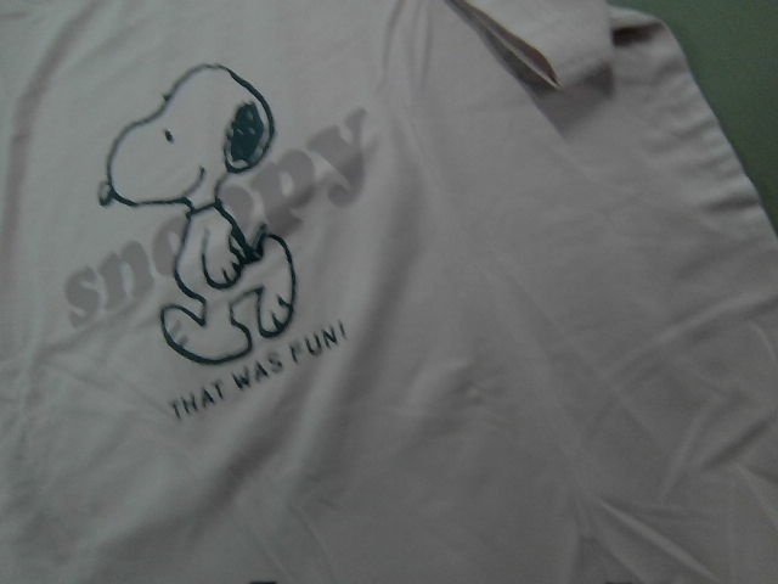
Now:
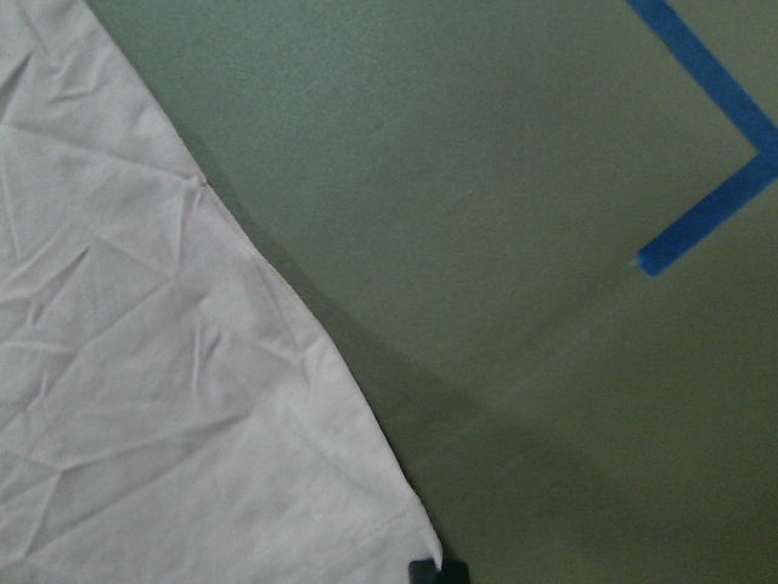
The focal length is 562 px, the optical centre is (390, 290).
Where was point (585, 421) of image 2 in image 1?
out of view
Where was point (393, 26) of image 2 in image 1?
out of view
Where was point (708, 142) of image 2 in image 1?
out of view
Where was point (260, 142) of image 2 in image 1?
out of view
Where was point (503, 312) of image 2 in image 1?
out of view
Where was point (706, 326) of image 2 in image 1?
out of view
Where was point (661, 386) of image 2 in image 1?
out of view
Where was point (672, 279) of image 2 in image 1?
out of view
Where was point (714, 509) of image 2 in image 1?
out of view
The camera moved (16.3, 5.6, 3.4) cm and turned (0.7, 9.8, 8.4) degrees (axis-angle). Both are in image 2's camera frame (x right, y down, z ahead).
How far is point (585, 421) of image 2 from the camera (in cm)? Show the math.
In image 1: out of view, so can't triangulate
Depth ≈ 18.5 cm
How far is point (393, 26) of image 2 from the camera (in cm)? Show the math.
In image 1: out of view, so can't triangulate
Depth ≈ 19.8 cm
